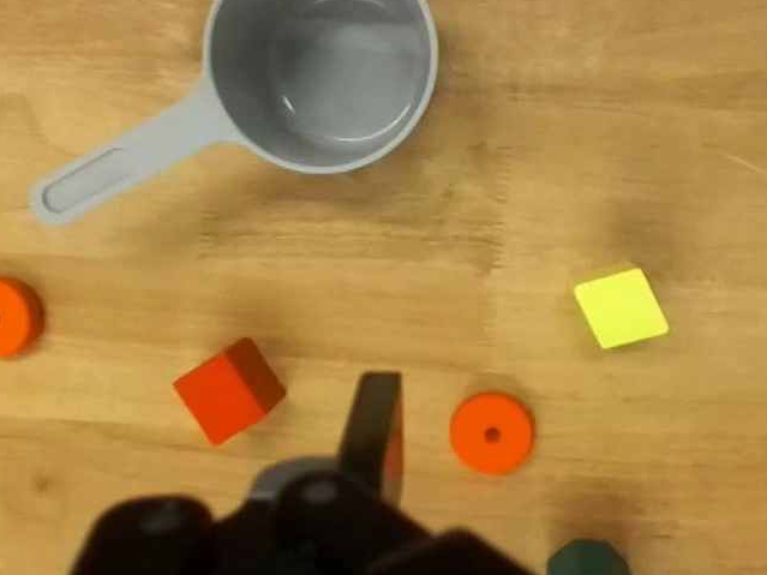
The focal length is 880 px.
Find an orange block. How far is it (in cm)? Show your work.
Pixel: (222, 394)
Edges: (193, 417), (269, 366)
Span in pixels = sqrt((269 - 193)^2 + (417 - 366)^2) = 92 px
Actual span ≈ 3.9 cm
Distance from the camera = focal length * actual span / span in pixels = 880 * 3.9 / 92 = 37.3 cm
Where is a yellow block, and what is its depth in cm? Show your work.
Pixel: (623, 310)
Edges: (604, 273), (635, 342)
Span in pixels = sqrt((635 - 604)^2 + (342 - 273)^2) = 76 px
Actual span ≈ 3.0 cm
Distance from the camera = focal length * actual span / span in pixels = 880 * 3.0 / 76 = 34.7 cm
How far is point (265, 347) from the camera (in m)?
0.40
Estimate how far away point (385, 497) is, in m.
0.13
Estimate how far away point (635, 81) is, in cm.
37.2
